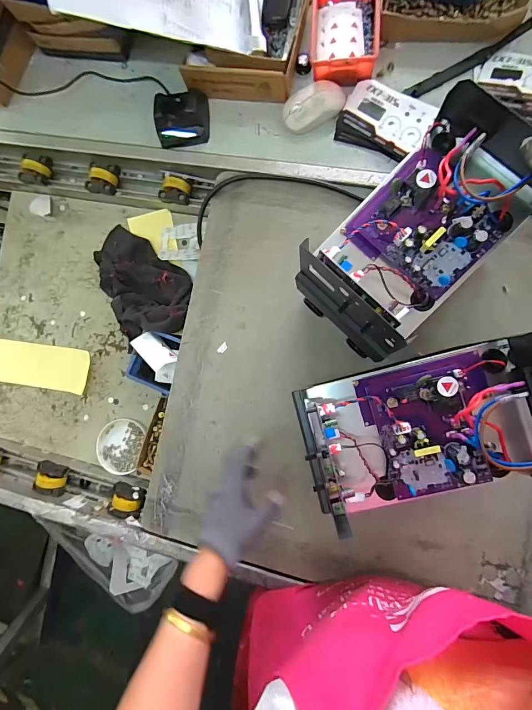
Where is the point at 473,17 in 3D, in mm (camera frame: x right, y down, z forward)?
(302, -491, 521)

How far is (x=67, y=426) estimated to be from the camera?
2.268ft

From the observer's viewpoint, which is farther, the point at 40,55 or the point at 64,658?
the point at 64,658

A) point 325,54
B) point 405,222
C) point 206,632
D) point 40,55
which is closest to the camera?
point 206,632

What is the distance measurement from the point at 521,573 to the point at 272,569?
1.117ft

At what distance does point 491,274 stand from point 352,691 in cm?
52.5

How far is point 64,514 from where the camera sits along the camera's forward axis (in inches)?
23.19

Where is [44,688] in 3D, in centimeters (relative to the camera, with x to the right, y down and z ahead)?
(-80.6, 121.2, 130.1)

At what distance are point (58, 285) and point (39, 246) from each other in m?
0.092

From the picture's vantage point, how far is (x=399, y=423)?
1.250ft

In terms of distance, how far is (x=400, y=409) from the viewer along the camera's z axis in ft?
1.297

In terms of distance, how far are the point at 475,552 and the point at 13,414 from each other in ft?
2.744

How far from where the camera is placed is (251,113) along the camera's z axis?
589 millimetres

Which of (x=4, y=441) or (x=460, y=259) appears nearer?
(x=460, y=259)

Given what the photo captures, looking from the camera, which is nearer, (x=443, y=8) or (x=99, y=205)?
(x=443, y=8)

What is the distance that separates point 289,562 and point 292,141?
65.1cm

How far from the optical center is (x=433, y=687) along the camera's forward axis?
236 millimetres

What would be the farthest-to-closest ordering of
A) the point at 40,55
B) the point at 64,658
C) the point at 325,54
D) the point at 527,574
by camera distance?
the point at 64,658, the point at 40,55, the point at 325,54, the point at 527,574

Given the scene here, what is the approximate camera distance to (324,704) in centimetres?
23.4

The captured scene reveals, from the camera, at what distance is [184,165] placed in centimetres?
62.6

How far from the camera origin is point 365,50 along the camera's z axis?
1.794 feet

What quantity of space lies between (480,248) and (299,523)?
0.437 m

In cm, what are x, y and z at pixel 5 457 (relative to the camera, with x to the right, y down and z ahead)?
(-49.0, 19.3, 67.3)
